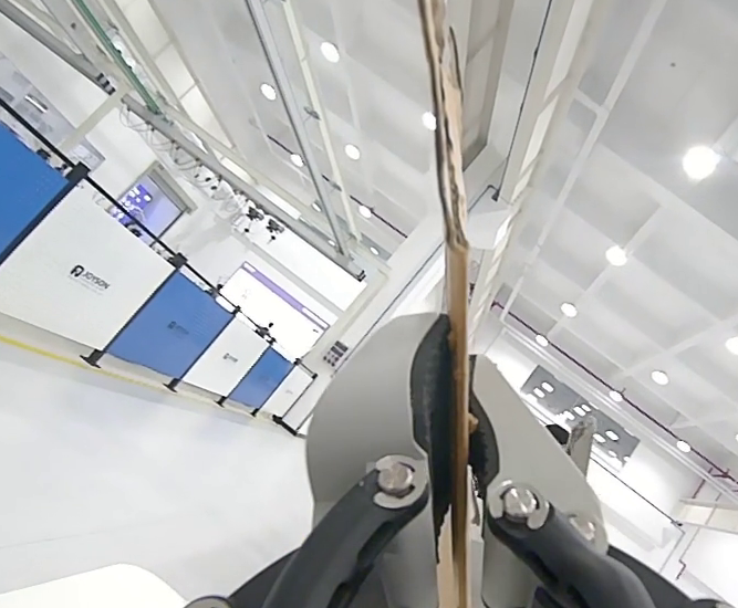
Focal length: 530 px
Query: In this image, which is closer: point (138, 548) or point (166, 332)? Reply in plain English.
Result: In the depth comparison of point (138, 548) and point (166, 332), the closer one is point (138, 548).
Query: I'm wondering how far point (93, 603) is from point (513, 461). No need to be exact. Reply in plain English.
Result: The actual distance between point (513, 461) and point (93, 603) is close to 0.7 m.
Query: Calculate the distance from point (289, 84) to point (138, 548). No need to be exact. Reply in plain English.
Result: distance from point (289, 84) to point (138, 548) is roughly 4.6 m
